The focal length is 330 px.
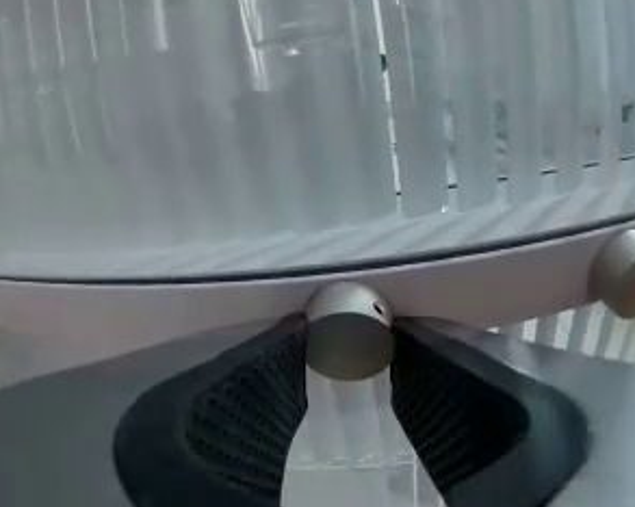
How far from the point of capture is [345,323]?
4.15 inches

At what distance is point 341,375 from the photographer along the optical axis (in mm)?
113

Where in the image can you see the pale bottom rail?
(85, 297)

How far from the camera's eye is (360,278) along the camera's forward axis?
0.113 metres

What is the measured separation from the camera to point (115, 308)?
0.133m
